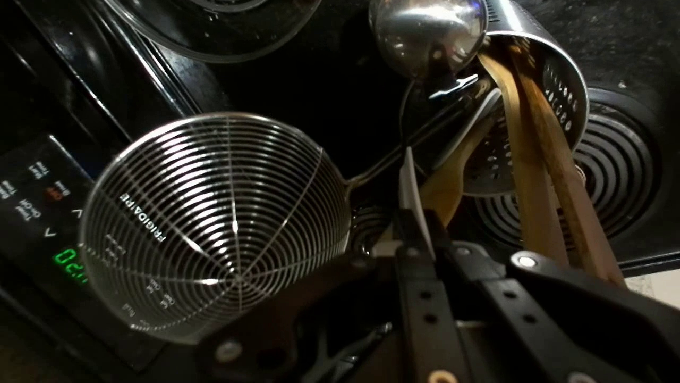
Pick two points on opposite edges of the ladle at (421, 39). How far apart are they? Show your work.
Real size ≈ 5.6 cm
Opposite edges: (376, 39), (483, 39)
Apparent size = 483 - 376 = 107 px
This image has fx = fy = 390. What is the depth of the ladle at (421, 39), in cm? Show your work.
Distance = focal length × real size / apparent size = 390 × 5.6 / 107 = 20.4 cm
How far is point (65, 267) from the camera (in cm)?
34.5
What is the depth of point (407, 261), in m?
0.121
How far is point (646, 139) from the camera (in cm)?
41.2
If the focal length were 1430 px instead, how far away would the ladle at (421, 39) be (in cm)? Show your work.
Distance = focal length × real size / apparent size = 1430 × 5.6 / 107 = 74.8 cm
